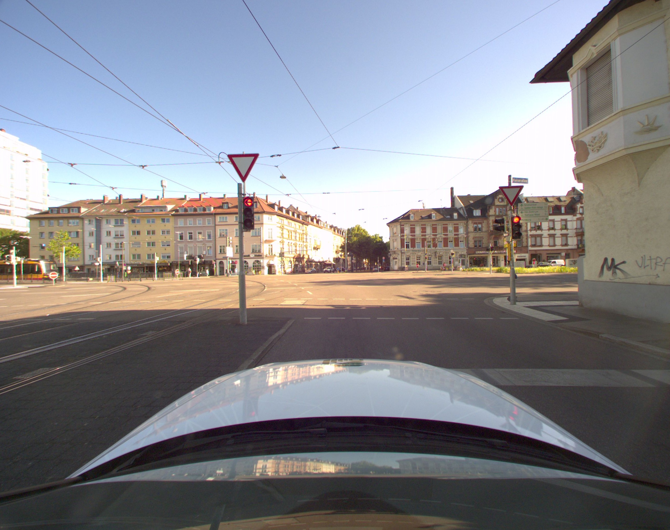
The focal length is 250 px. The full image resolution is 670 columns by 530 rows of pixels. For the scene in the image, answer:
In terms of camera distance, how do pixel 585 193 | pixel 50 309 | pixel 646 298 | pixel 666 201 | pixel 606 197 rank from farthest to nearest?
pixel 50 309, pixel 585 193, pixel 606 197, pixel 646 298, pixel 666 201

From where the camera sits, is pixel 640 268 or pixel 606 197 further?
pixel 606 197

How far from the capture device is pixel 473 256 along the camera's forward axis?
57252mm

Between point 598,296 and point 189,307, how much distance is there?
42.5ft

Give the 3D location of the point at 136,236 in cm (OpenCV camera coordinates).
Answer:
(-4743, -632, 5853)

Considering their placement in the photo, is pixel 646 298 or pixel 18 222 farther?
pixel 18 222

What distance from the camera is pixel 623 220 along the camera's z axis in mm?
6508

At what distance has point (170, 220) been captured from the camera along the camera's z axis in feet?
192

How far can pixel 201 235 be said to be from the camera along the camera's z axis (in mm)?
58302

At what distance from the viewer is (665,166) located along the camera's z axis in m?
5.63

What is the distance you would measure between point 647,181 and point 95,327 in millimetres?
13741

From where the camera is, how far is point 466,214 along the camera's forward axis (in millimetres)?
57543

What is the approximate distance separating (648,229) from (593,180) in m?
1.88

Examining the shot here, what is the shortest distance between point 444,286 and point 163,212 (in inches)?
2553

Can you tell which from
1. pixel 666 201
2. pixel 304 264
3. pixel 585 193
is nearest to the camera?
pixel 666 201

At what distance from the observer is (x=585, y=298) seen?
7.50 metres

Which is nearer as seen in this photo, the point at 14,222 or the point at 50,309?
the point at 50,309

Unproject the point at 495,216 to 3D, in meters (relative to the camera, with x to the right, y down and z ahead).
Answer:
(35.05, -10.42, 56.54)

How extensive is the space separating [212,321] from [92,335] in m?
2.33

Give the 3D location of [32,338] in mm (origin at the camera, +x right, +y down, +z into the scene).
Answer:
(-6455, 1548, 5265)

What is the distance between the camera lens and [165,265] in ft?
187

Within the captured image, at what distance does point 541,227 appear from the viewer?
57.0 metres

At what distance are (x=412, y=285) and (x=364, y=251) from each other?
52137mm
